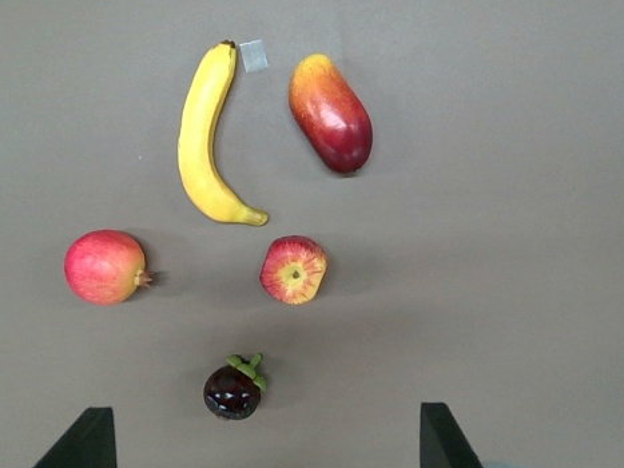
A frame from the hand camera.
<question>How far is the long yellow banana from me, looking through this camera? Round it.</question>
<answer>Its depth is about 53 cm.</answer>
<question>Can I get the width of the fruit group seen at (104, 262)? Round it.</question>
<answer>About 8 cm, judging by the image.</answer>
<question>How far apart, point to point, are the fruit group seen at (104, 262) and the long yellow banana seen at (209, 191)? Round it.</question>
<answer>They're about 12 cm apart.</answer>
